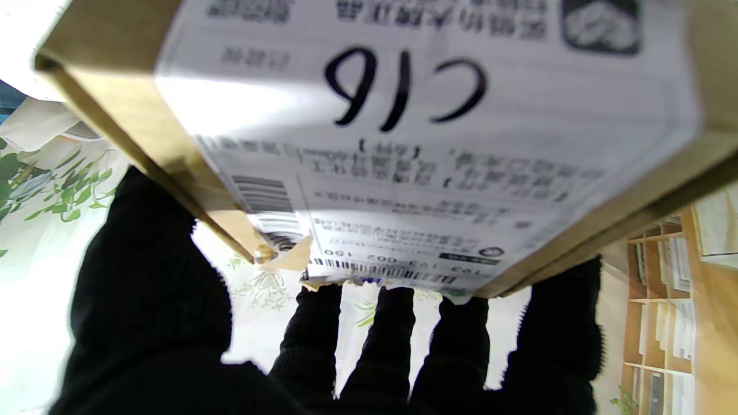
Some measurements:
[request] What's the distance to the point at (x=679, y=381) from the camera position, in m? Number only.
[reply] 0.513
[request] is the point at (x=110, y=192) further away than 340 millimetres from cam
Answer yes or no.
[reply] yes
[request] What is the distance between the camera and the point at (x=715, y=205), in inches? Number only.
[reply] 24.5
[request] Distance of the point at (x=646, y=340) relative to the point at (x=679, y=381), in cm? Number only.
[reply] 7.4
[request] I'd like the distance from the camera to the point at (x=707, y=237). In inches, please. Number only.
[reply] 23.6
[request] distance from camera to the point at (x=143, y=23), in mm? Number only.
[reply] 43
